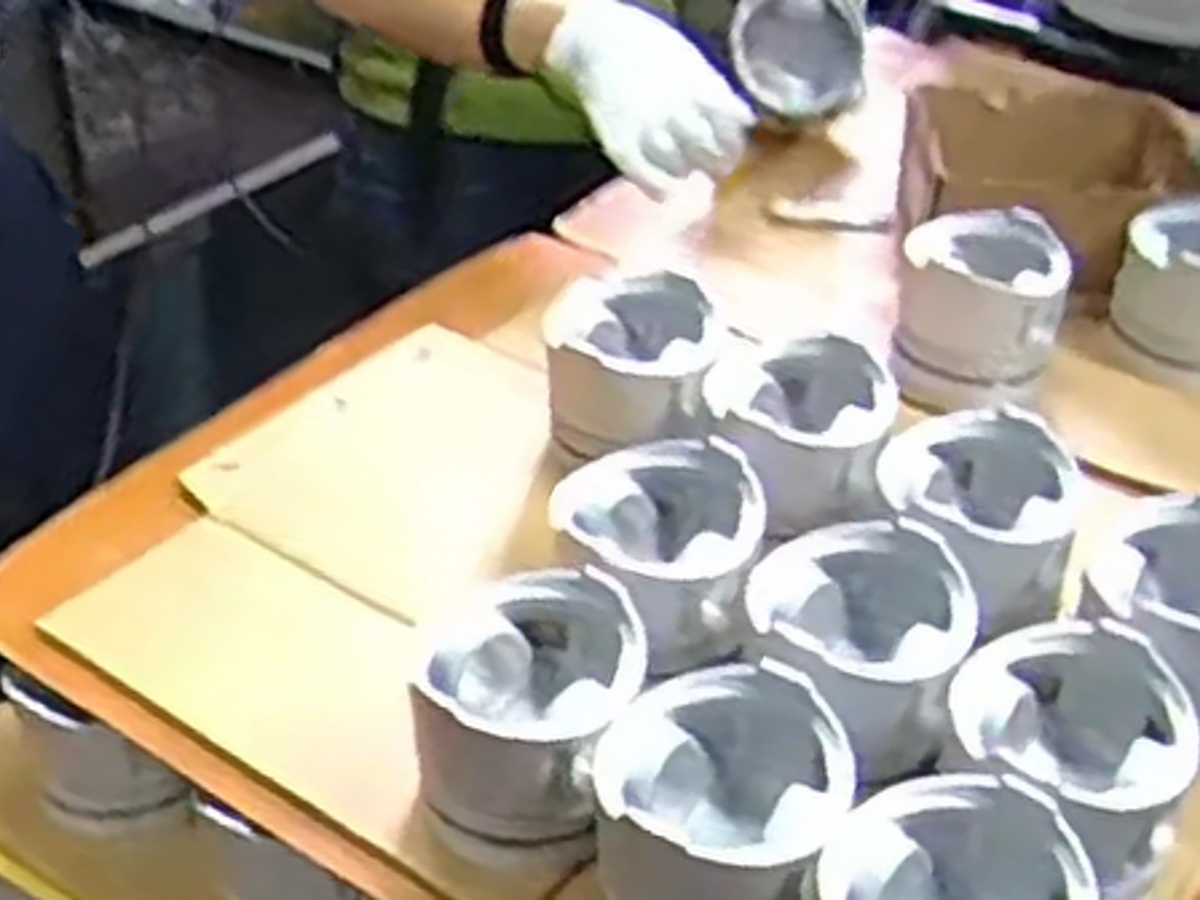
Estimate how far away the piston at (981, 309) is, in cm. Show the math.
Edges: (985, 208), (984, 406)
Physical size ≈ 12.9 cm
Size in pixels = √((985 − 984)² + (406 − 208)²) = 198 px
Focal length ≈ 1580 px
Depth = focal length × physical size / size in pixels = 1580 × 12.9 / 198 = 102.9 cm
